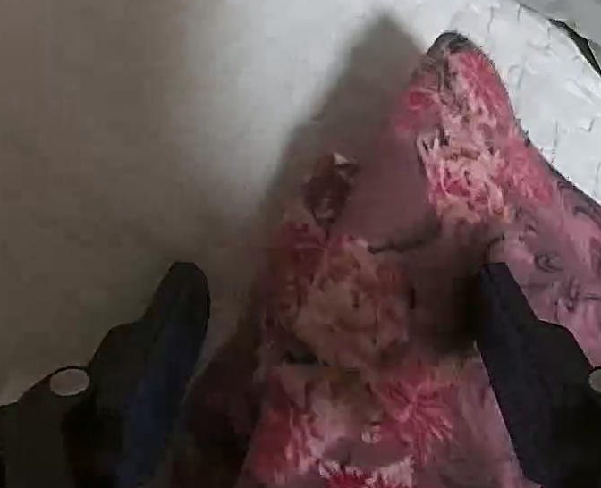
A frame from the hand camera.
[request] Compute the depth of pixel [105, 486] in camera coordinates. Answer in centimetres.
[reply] Somewhere near 7.2 centimetres.
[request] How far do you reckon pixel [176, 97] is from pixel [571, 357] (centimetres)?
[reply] The distance is about 10.0 centimetres.
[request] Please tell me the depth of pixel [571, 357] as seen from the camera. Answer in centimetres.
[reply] I'd say 8.5 centimetres.
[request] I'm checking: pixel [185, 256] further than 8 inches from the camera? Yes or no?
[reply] no
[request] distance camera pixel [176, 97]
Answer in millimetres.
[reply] Maybe 124 millimetres.
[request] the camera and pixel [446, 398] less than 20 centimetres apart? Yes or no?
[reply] yes
